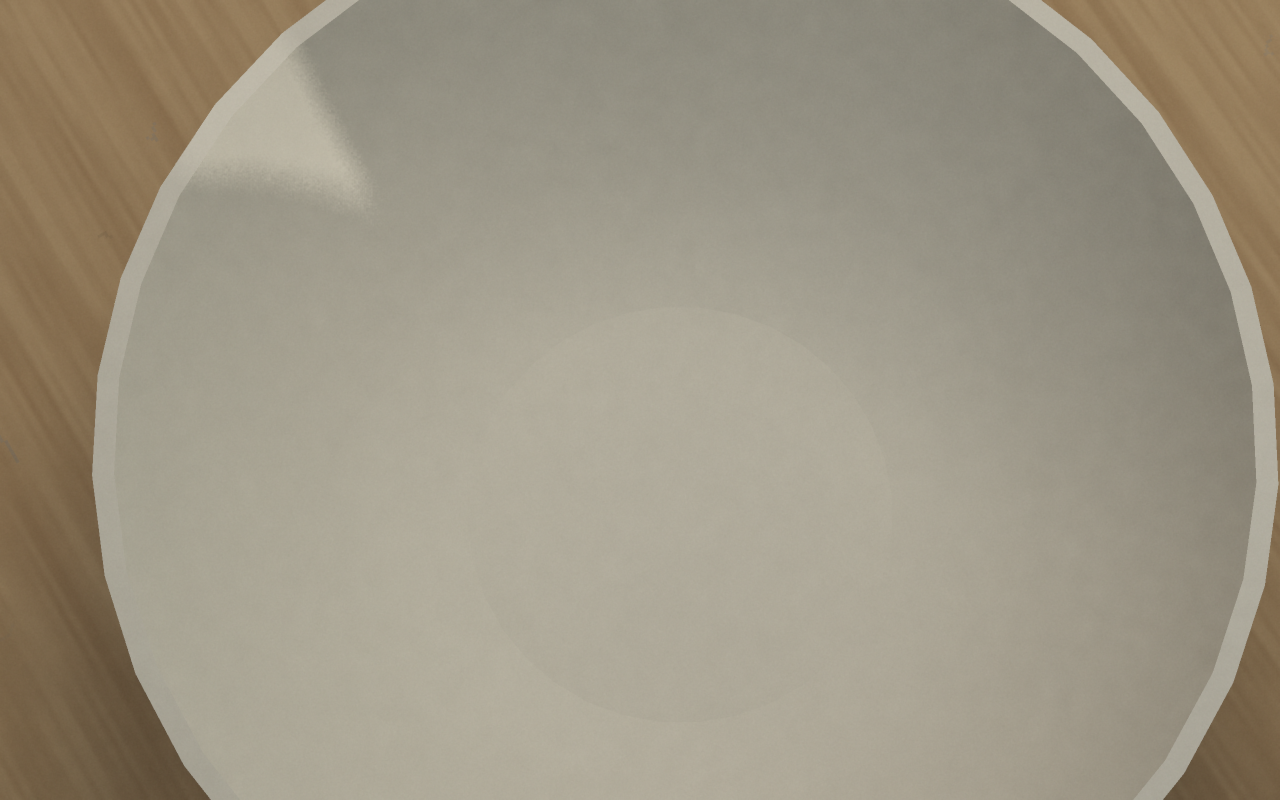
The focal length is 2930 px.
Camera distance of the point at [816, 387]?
I'd estimate 458 millimeters.
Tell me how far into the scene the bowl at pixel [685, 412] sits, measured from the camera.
Looks like 457 millimeters.
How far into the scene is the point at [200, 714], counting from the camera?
About 398 millimeters.
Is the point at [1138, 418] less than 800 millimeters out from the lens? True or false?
True.
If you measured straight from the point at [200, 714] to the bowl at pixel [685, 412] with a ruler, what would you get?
Estimated: 98 millimeters.
